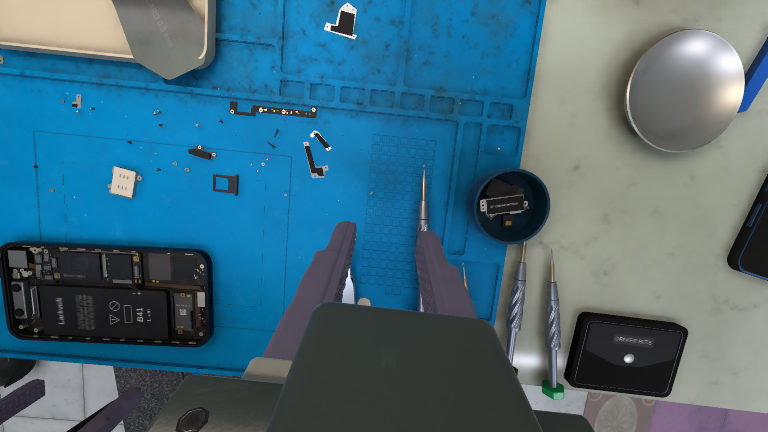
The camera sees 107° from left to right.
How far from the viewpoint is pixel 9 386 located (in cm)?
104.8

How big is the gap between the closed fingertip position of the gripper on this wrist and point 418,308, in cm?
7.8

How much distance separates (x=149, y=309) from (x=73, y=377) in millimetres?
1357

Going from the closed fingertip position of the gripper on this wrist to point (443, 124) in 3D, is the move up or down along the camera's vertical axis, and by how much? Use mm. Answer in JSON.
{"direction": "up", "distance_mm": 79}

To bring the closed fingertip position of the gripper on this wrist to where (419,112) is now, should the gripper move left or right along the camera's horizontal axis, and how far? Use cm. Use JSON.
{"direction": "right", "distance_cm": 2.4}

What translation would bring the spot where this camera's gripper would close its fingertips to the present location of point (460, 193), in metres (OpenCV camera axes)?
(0.056, -0.030, 0.047)

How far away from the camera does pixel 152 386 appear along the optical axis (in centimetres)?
53.7

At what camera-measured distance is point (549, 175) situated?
8.53 inches

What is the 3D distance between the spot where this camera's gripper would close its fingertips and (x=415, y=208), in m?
0.057

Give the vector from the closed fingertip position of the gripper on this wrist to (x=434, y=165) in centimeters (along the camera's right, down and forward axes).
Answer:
(3.6, -5.0, 4.4)

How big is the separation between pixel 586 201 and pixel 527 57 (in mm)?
115

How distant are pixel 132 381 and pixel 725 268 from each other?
83.9cm

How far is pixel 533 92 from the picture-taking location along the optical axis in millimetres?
208

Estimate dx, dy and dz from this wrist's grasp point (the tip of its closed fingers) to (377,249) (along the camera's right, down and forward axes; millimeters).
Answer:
(-6, 12, 52)

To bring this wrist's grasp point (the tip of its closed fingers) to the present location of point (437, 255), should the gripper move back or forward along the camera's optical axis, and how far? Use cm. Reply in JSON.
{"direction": "back", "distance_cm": 3.1}

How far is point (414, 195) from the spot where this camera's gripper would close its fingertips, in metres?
0.059

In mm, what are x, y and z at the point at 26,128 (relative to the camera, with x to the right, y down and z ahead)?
(-254, -62, 205)

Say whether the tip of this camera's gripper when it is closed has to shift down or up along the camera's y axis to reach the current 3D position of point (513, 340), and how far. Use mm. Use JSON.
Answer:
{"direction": "down", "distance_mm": 83}

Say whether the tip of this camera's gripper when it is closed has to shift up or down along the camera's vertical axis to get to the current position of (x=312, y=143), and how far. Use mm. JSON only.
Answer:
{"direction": "up", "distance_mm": 66}

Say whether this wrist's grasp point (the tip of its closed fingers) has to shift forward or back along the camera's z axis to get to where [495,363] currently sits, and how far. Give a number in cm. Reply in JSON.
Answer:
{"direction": "back", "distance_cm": 12.8}
